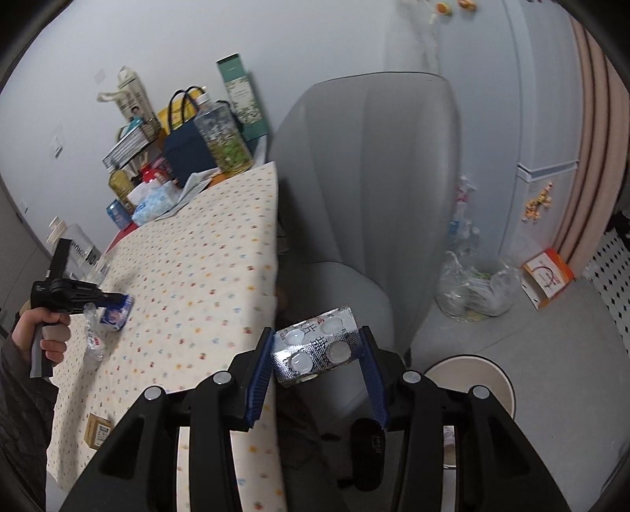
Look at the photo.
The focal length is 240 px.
The depth of the spot at pixel (370, 204) exceeds that of the spot at pixel (384, 108) by 13 centimeters.
The spot at pixel (148, 293) appears at a camera distance of 33 centimeters.
In this image, the depth of the spot at pixel (308, 135) is roughly 49 centimeters.
From the camera, the spot at pixel (344, 454) is more distant than the spot at pixel (305, 371) by 55 centimeters.
Seen from the camera, the spot at pixel (204, 373) lies at a depth of 21 centimeters.
From the spot at pixel (308, 135) to the spot at pixel (305, 371) it is 52 centimeters.
